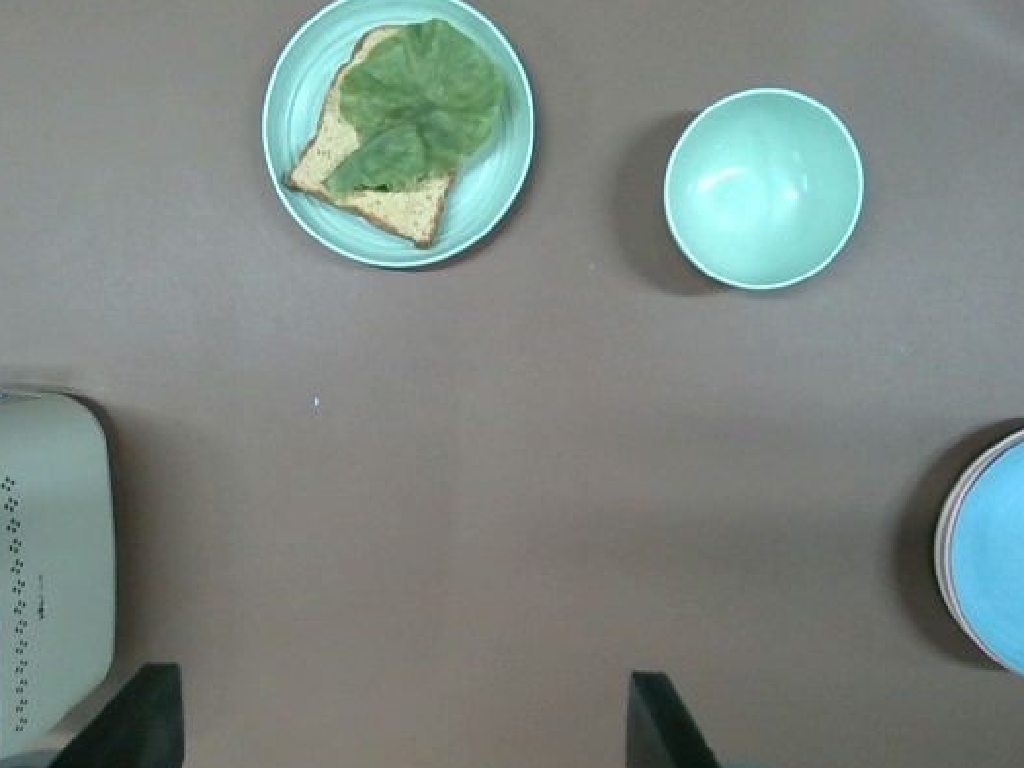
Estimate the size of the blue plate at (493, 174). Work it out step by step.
Physical size ≈ 20.0 cm
Edge pixels: (300, 224), (495, 29)
Size in the image = √((495 − 300)² + (224 − 29)²) = 276 px
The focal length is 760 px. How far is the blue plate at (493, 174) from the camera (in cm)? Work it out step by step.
Depth = focal length × physical size ÷ size in the image = 760 × 20.0 ÷ 276 = 55.1 cm
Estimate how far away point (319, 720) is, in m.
0.626
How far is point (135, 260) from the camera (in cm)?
58.9
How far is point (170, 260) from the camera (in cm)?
58.8
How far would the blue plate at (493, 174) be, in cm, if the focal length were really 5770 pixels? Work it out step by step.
Depth = focal length × physical size ÷ size in the image = 5770 × 20.0 ÷ 276 = 418.1 cm
